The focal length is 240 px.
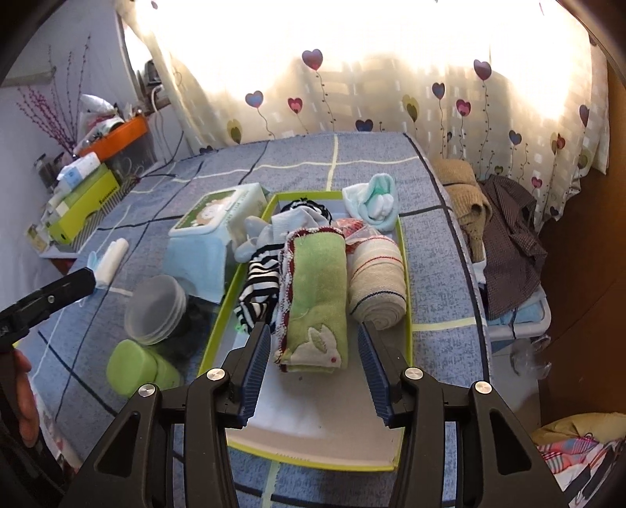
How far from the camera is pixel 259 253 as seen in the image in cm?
21.1

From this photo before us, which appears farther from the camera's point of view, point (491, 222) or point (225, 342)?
point (491, 222)

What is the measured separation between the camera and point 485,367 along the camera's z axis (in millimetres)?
147

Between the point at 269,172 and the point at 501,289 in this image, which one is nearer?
the point at 269,172

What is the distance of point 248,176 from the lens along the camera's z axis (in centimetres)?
42.4

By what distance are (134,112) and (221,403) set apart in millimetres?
943

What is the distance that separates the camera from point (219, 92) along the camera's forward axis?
48.6 centimetres

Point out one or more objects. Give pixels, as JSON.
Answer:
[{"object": "green-rimmed tray", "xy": [407, 273]}]

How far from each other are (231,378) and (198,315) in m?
0.18

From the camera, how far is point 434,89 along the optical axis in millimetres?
401

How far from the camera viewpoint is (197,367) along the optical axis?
19.5 cm

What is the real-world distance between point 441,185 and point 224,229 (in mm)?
301

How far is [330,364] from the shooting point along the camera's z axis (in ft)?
0.50

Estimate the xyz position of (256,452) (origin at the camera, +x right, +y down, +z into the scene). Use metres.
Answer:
(-0.037, 0.123, 0.120)

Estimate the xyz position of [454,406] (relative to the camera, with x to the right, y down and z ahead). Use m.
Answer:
(0.047, 0.047, 0.060)

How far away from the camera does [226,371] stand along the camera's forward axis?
78 millimetres

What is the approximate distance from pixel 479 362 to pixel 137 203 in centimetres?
69.6

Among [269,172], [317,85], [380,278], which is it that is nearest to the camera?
[380,278]
